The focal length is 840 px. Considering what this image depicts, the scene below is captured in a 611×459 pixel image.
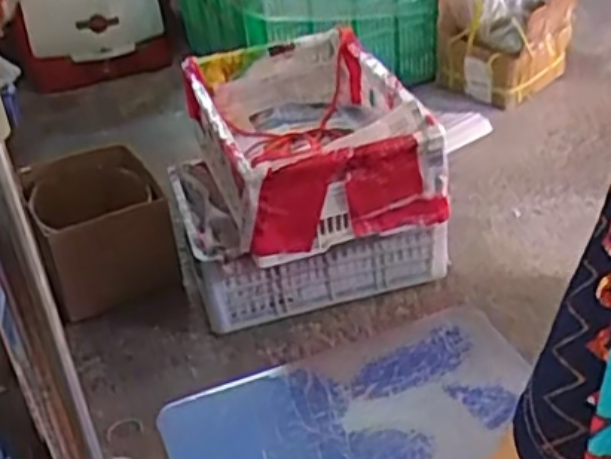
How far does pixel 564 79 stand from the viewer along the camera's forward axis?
2.09 m

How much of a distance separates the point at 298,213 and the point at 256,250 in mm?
88

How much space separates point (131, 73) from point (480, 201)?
3.905 feet

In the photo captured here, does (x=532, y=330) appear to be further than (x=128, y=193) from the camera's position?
No

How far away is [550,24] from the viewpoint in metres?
1.92

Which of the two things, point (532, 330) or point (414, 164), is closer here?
point (414, 164)

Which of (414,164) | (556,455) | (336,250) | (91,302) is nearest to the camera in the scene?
(556,455)

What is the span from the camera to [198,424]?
1.14 m

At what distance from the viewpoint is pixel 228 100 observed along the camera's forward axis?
62.94 inches

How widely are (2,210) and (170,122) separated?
1.56 meters

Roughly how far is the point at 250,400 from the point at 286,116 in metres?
0.60

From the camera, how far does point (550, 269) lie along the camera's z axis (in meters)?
1.58

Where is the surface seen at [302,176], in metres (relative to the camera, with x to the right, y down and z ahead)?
(-0.004, -0.078, 1.240)

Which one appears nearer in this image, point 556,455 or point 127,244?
point 556,455

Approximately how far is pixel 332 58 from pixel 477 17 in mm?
521

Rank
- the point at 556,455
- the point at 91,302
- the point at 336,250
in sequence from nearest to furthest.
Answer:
the point at 556,455 → the point at 336,250 → the point at 91,302

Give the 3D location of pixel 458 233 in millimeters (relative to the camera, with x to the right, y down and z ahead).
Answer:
(298, 9, 1621)

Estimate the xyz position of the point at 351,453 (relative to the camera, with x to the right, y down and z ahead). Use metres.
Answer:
(0.059, 0.290, 1.072)

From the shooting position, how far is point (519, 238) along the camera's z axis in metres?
1.64

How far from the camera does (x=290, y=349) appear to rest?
1.44m

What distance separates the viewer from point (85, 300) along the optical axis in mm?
1617

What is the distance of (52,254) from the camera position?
1.50 m

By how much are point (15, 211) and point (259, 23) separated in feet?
3.73
